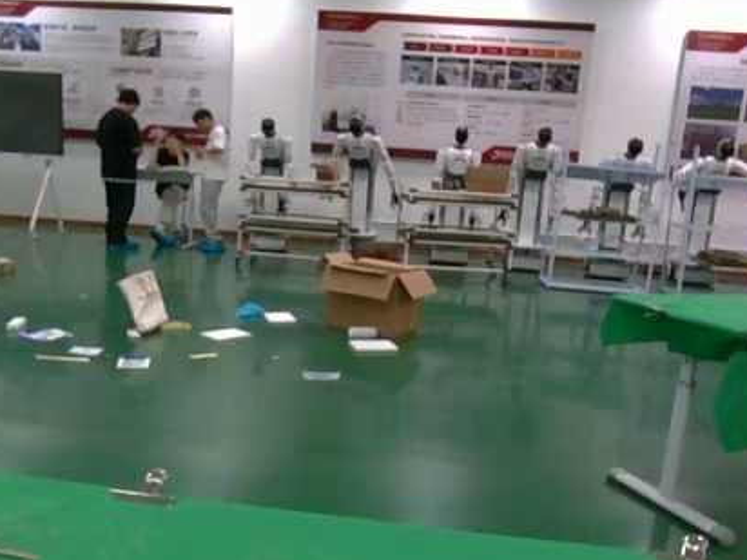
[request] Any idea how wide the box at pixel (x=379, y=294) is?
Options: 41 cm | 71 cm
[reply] 41 cm
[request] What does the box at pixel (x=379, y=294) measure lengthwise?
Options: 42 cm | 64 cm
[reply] 64 cm
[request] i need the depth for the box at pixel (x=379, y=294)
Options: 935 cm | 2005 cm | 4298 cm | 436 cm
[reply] 436 cm
